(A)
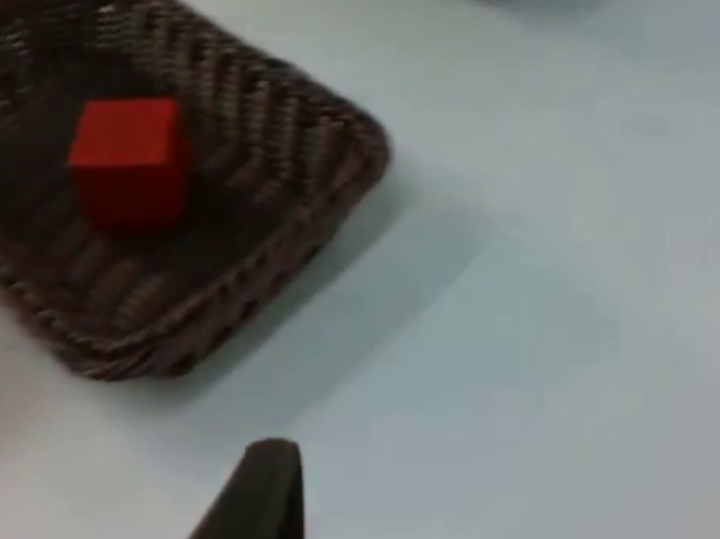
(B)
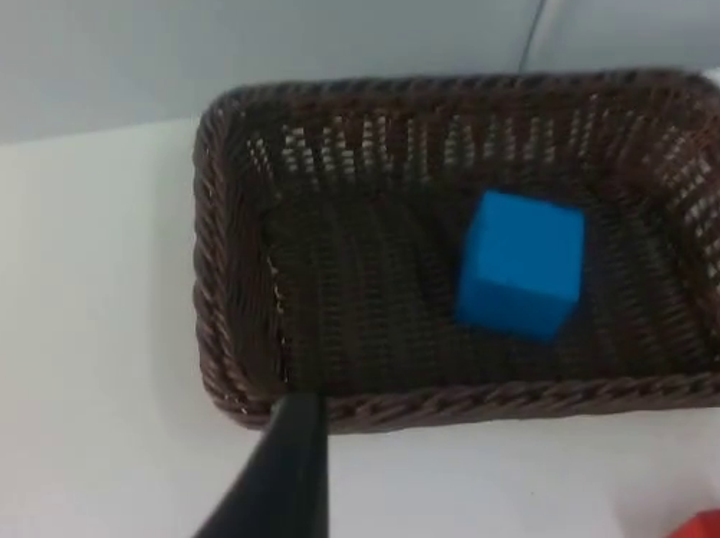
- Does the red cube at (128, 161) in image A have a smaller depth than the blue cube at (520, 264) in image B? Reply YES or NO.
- NO
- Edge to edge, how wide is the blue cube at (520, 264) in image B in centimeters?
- About 5.6 cm
